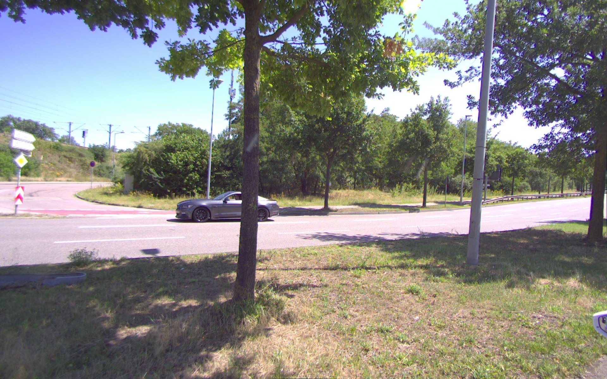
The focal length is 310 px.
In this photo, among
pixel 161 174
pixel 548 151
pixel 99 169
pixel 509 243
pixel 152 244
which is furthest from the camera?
pixel 99 169

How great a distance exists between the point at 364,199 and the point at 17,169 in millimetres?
43464

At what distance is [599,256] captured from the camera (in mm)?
6829

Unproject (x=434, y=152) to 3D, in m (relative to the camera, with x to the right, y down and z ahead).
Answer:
(10.72, -3.19, 25.91)

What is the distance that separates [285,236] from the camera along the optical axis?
9402 mm

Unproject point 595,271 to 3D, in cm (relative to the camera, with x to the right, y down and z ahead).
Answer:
(511, 134, 548)

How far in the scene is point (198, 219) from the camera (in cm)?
1371

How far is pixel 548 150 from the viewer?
11028 millimetres

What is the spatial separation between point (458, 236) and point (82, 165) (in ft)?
203

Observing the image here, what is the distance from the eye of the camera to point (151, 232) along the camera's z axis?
30.7 ft

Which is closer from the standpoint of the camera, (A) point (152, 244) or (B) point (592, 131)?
(A) point (152, 244)

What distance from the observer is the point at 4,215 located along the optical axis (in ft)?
40.6

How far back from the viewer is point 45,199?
21508 mm

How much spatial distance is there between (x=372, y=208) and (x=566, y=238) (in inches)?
528

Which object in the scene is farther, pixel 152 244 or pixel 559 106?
pixel 559 106

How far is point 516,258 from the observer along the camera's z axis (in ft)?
22.1

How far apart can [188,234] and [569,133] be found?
1286 centimetres

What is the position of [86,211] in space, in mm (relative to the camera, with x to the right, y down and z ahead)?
(-11050, 937, 15664)

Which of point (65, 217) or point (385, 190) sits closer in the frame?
point (65, 217)

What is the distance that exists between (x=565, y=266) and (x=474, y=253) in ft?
5.27

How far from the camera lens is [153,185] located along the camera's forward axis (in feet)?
84.1

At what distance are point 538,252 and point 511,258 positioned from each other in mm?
1160

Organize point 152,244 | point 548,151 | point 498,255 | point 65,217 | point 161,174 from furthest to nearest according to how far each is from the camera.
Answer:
point 161,174 > point 65,217 > point 548,151 > point 152,244 > point 498,255
